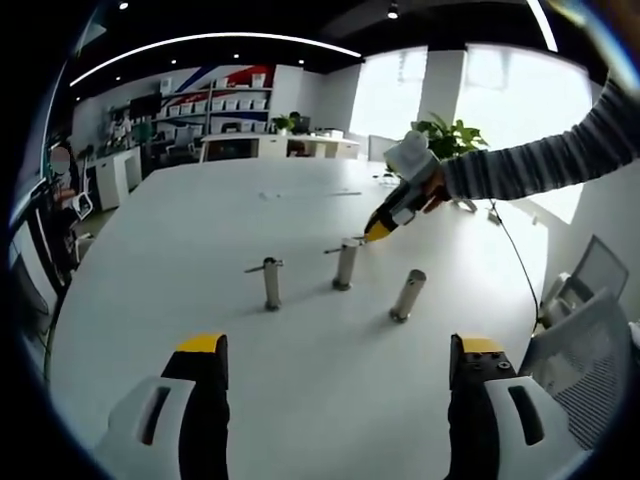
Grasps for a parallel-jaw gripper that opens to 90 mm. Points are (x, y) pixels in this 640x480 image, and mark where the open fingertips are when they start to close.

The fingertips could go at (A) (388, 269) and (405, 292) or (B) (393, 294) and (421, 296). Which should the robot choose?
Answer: B

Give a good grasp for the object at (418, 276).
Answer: [[392, 287], [424, 303]]

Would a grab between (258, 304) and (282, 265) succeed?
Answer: Yes

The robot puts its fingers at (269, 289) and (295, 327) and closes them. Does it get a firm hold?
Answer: No

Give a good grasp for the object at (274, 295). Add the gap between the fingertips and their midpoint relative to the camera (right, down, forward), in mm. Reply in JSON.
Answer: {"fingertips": [[261, 278], [282, 291]], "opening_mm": 29, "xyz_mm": [-64, 41, 207]}

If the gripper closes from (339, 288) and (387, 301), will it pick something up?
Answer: No

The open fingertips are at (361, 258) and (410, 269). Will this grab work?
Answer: No

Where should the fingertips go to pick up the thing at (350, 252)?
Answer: [[318, 257], [372, 268]]

